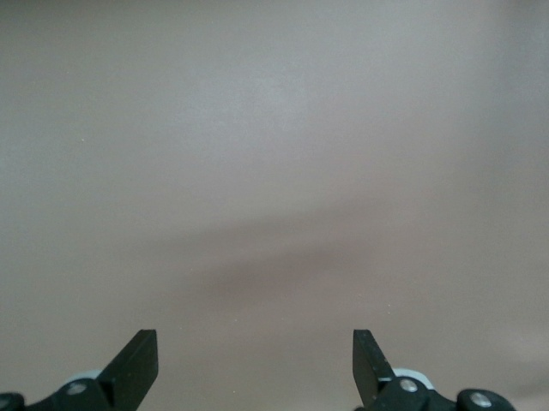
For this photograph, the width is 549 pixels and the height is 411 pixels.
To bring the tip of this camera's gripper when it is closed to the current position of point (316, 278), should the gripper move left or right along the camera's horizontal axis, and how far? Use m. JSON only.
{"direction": "right", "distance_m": 0.084}

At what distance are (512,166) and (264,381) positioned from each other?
614 mm

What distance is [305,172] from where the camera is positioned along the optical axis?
57.5 cm

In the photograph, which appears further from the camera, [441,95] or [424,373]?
[424,373]

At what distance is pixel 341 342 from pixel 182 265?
33.7 centimetres

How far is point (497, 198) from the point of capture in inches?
23.73

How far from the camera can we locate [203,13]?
518 millimetres

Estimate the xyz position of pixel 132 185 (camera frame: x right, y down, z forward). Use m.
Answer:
(-0.246, -0.041, 0.563)

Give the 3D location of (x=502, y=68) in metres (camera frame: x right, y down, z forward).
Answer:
(0.382, -0.239, 0.559)

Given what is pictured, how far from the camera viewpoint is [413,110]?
1.852 feet

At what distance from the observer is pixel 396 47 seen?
0.544 meters

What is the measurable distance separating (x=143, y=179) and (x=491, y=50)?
0.625 m

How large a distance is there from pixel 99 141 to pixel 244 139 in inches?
9.43

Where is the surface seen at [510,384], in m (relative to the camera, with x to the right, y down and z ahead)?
(0.482, 0.361, 0.680)

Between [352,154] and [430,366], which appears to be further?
[430,366]

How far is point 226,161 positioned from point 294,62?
0.645 feet

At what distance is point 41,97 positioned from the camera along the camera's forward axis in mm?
528

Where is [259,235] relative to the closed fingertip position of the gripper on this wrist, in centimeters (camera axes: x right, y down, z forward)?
(-2.1, -1.6, 42.7)

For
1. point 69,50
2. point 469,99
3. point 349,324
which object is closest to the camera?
point 69,50

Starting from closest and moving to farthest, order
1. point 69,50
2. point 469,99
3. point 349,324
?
point 69,50
point 469,99
point 349,324

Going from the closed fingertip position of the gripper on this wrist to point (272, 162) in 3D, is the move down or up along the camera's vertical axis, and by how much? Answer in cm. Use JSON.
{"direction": "up", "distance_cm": 14.2}

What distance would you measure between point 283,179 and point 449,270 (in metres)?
0.361

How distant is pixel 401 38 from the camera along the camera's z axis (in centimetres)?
54.1

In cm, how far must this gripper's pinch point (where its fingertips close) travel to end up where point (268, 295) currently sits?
46.1

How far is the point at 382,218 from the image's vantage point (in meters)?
0.598

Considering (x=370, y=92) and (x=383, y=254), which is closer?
(x=370, y=92)

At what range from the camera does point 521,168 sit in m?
0.594
